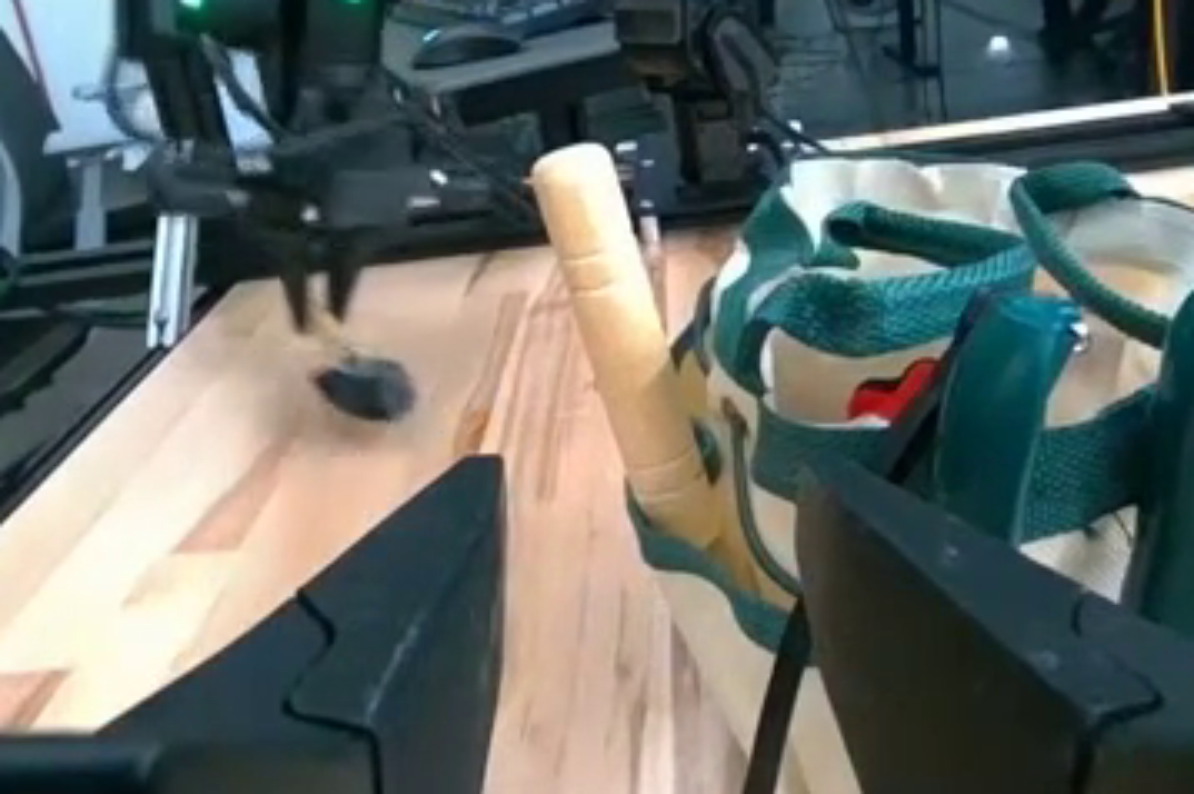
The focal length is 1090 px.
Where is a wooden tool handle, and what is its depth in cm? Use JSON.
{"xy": [571, 175], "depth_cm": 20.9}
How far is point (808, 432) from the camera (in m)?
0.179
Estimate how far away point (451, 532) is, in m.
0.085
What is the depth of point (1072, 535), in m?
0.177
